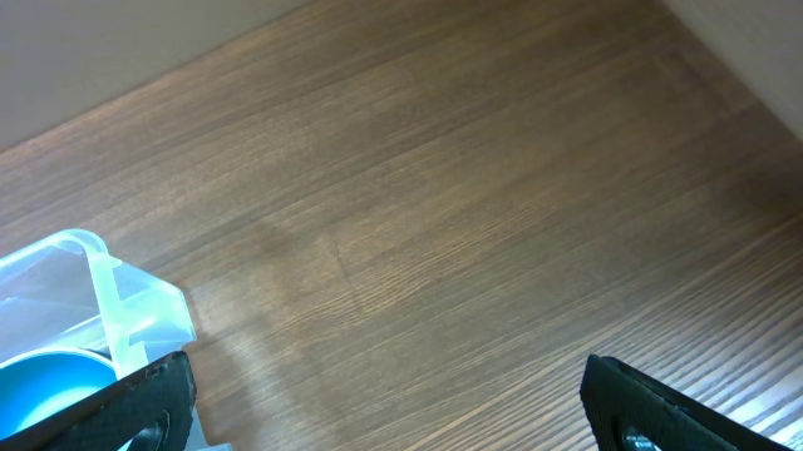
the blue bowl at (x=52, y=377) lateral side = left
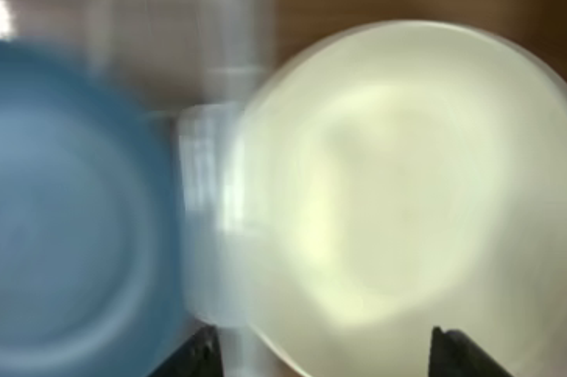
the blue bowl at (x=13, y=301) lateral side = left
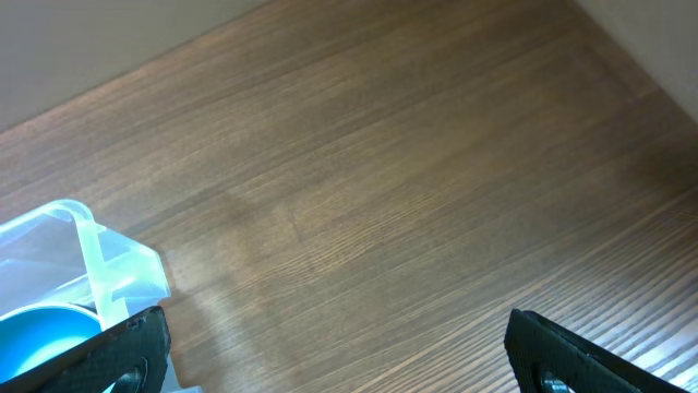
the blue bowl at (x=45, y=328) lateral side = left
